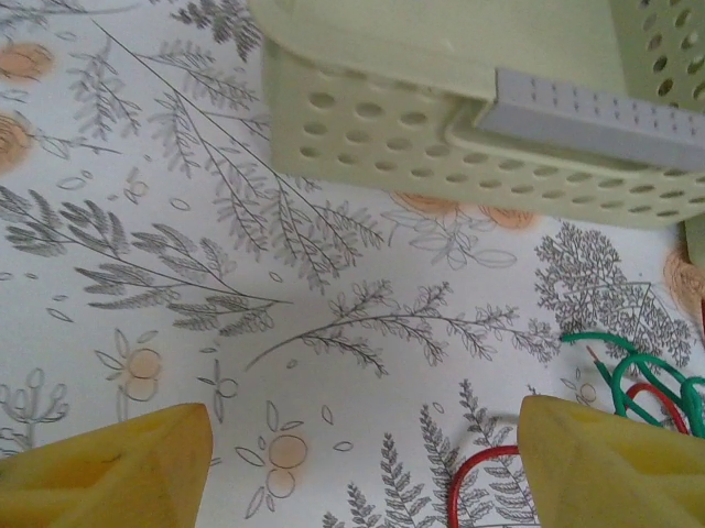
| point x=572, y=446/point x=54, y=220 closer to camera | point x=572, y=446 |
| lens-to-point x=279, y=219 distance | 17.4 centimeters |
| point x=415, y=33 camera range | 21.9 centimeters |
